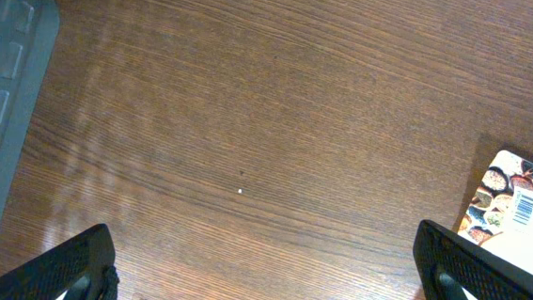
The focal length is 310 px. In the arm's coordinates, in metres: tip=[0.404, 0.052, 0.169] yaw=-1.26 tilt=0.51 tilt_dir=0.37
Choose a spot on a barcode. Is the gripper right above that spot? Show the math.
Barcode: pixel (526, 201)
Where the gripper would land: (271, 179)
Gap right in the image ≈ 0.223 m
Gap up in the image ≈ -0.017 m
Image right, in the arm's axes = (cos(yaw), sin(yaw)) = (cos(-1.26), sin(-1.26)) = (0.306, -0.952)
Image up, in the arm's axes = (-sin(yaw), cos(yaw)) = (0.952, 0.306)
Move = gap right × image right + gap up × image up = 0.223 × (0.306, -0.952) + (-0.017) × (0.952, 0.306) = (0.052, -0.217) m
New position = tip + move = (0.404, 0.052) + (0.052, -0.217) = (0.456, -0.165) m
Length of the move = √(0.052² + (-0.217)²) = 0.223 m
Lined up (within 0.02 m)? 0.223 ≥ 0.02, so no
